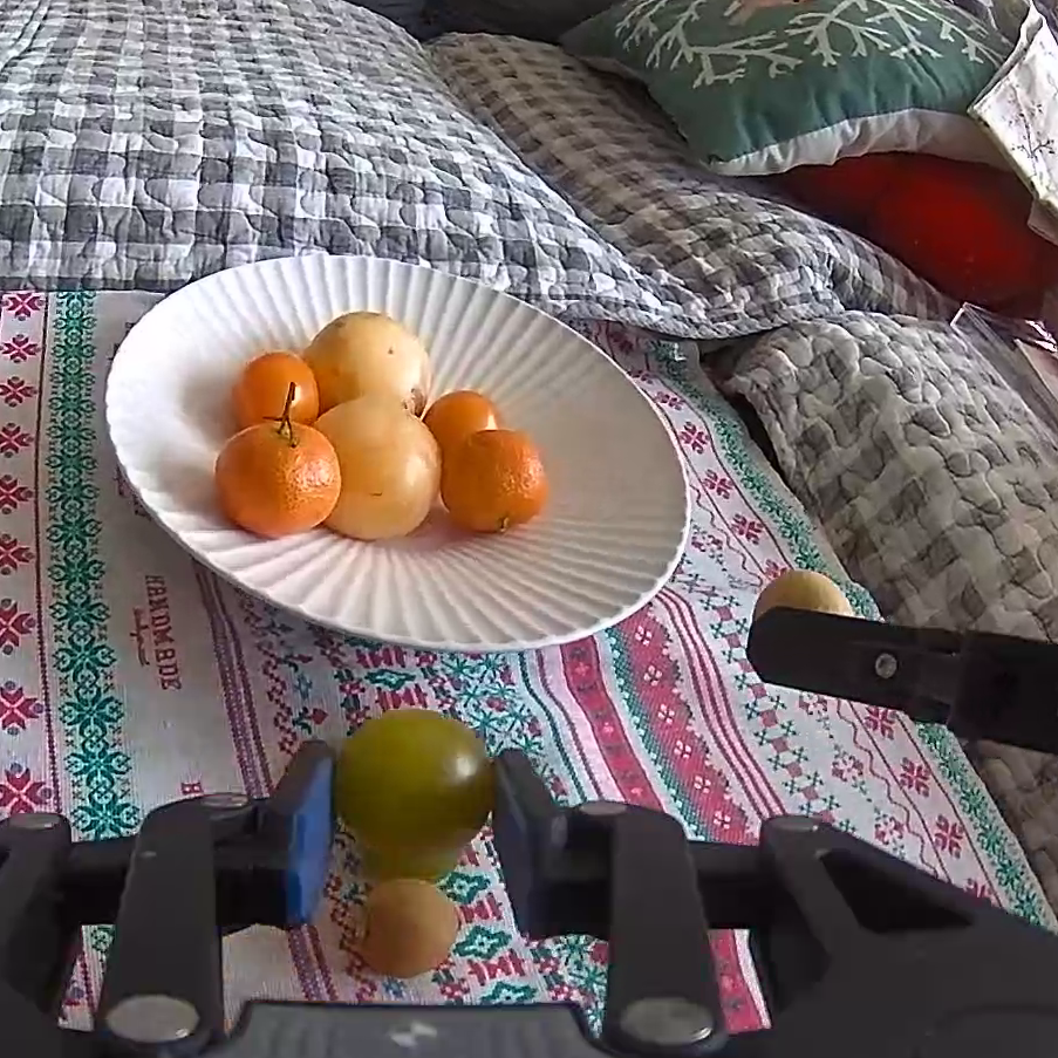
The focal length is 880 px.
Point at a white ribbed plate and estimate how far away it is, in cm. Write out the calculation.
Location: (533, 582)
Endpoints: (114, 359), (684, 549)
Size in pixels = √((684 − 114)² + (549 − 359)²) = 601 px
Real size ≈ 20.8 cm
Distance from the camera = focal length × real size ÷ size in pixels = 880 × 20.8 ÷ 601 = 30.5 cm
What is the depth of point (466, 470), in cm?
29.9
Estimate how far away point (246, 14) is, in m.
0.606
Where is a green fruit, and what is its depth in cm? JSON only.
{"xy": [413, 778], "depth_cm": 14.3}
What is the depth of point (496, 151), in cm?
49.3
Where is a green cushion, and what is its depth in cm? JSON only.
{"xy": [791, 55], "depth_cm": 47.4}
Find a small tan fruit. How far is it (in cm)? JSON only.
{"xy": [407, 925], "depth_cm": 20.3}
